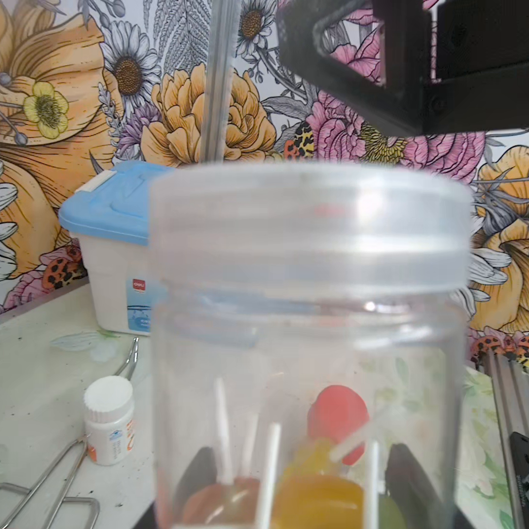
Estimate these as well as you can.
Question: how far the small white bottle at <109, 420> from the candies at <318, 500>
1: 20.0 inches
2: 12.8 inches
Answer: 2

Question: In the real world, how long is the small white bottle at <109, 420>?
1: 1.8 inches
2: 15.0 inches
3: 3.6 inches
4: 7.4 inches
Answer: 3

